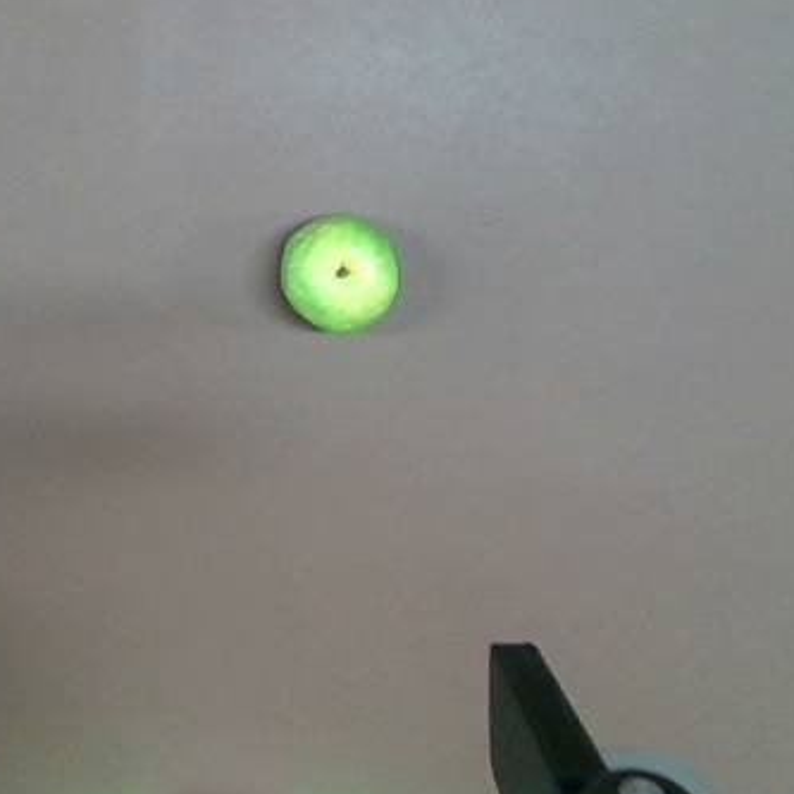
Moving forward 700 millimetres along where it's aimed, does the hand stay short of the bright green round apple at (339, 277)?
No
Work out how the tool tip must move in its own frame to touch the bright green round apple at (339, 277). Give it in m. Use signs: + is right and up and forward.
(0.053, 0.042, 0.430)
